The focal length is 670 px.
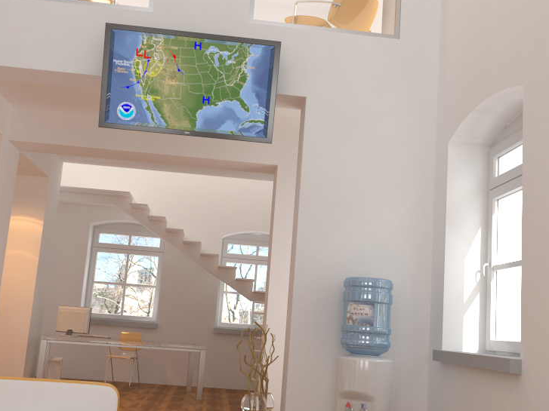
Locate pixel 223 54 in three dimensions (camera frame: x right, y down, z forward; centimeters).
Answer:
(-40, -120, 536)

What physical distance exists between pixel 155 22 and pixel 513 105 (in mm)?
2925

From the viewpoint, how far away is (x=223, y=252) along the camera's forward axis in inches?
474

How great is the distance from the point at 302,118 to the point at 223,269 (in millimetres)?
5645

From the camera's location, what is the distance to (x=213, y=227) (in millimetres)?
11773

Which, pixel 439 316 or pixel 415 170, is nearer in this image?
pixel 439 316

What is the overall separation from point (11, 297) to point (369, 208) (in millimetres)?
6089

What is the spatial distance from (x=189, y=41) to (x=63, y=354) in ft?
24.7

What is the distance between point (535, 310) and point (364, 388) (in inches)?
61.6

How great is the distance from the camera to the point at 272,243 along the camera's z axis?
25.7 ft

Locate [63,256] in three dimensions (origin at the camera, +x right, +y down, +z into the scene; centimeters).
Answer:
(-362, 87, 1145)

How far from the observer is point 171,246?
38.2ft

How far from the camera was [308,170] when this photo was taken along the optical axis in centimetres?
550

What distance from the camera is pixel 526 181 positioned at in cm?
388

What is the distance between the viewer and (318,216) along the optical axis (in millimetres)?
5433

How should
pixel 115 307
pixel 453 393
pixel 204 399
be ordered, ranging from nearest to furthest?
1. pixel 453 393
2. pixel 204 399
3. pixel 115 307

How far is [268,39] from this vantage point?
5661 millimetres

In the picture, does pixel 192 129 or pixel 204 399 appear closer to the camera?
pixel 192 129

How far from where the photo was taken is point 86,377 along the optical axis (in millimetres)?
11137

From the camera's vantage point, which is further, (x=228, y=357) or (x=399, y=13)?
(x=228, y=357)

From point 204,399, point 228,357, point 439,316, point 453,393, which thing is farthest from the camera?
point 228,357

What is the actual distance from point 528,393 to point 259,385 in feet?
15.2

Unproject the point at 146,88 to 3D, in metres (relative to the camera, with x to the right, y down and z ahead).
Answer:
(-1.02, -0.93, 5.34)
